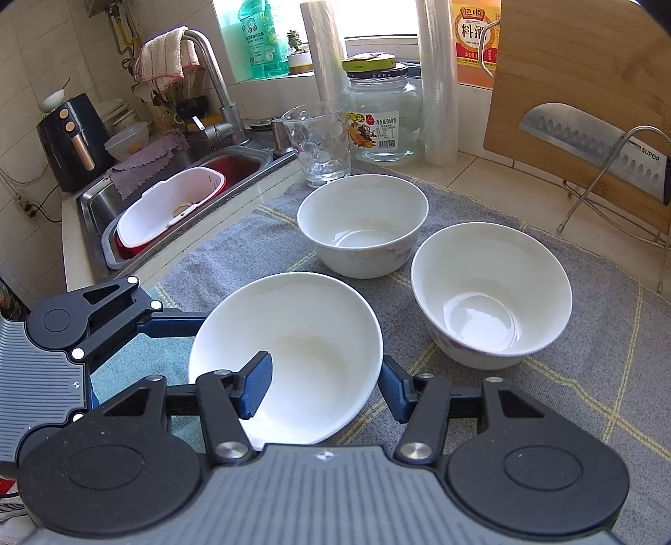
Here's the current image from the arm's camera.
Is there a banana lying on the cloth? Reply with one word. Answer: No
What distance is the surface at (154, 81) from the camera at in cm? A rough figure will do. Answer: approx. 48 cm
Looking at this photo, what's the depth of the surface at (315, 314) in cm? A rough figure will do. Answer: approx. 18 cm
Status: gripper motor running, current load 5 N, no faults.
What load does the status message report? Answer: The reported load is 5 N.
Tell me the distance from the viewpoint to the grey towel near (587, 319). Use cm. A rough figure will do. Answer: approx. 19 cm
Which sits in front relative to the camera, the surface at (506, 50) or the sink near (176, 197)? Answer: the surface at (506, 50)
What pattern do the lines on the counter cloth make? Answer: Thin yellowish lines cross the cloth in a wide checked pattern.
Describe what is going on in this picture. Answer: A gripper with dark jaws is at a white bowl on a kitchen counter, with two more white bowls nearby on a grey cloth. Behind them are a glass mug, a clear jar with a green lid and a wooden cutting board with a knife in front of it. A metal sink with a white and red basin is on the left.
